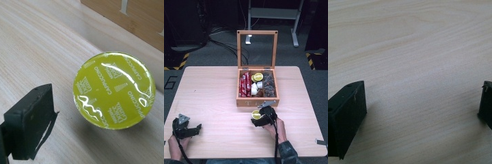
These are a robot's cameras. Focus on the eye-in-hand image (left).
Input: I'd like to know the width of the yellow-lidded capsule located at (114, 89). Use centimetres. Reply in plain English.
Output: Looks like 5.1 centimeters.
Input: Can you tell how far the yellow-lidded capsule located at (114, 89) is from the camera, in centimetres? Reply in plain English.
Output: 9.3 centimeters from the camera.
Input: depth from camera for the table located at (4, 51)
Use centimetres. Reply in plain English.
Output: Roughly 16.1 centimeters from the viewpoint.
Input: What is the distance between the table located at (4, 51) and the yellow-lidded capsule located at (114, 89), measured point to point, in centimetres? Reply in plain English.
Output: Close to 13.6 centimeters.
